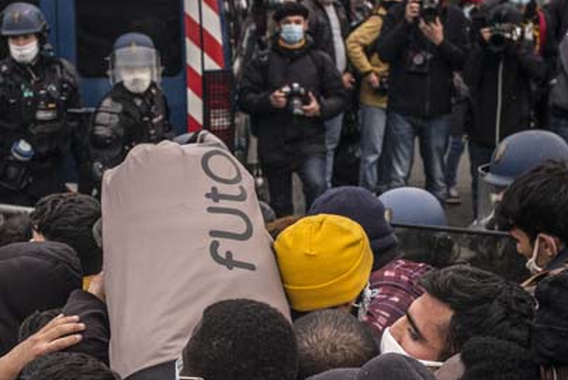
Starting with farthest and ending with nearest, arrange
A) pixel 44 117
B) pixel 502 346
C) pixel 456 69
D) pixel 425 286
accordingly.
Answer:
1. pixel 456 69
2. pixel 44 117
3. pixel 425 286
4. pixel 502 346

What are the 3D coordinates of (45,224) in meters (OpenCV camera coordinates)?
(-0.89, 0.13, 5.02)

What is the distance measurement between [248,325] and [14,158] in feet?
15.8

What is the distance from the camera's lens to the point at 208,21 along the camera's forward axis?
28.4 feet

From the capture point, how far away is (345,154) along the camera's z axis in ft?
34.8

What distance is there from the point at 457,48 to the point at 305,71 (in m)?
1.29

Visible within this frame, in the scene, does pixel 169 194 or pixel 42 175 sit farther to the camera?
pixel 42 175

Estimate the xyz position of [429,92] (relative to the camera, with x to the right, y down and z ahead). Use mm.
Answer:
(1057, -710, 10208)

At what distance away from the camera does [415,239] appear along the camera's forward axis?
5.79 metres

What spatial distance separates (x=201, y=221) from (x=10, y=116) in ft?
13.1

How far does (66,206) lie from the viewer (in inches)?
199

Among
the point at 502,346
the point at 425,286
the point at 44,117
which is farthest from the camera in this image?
the point at 44,117

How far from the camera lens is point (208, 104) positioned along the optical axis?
8.80 meters

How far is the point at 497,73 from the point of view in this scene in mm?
10423

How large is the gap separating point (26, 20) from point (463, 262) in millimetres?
3366

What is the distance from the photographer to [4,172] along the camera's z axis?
26.2 ft

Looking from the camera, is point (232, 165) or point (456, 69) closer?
point (232, 165)

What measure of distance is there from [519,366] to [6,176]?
514 centimetres

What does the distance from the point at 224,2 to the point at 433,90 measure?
1679 mm

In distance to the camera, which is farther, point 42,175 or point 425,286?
point 42,175

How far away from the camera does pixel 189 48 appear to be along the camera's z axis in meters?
8.71

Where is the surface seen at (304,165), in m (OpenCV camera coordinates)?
(0.14, -0.17, 9.67)

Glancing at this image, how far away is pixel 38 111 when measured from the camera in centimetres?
789
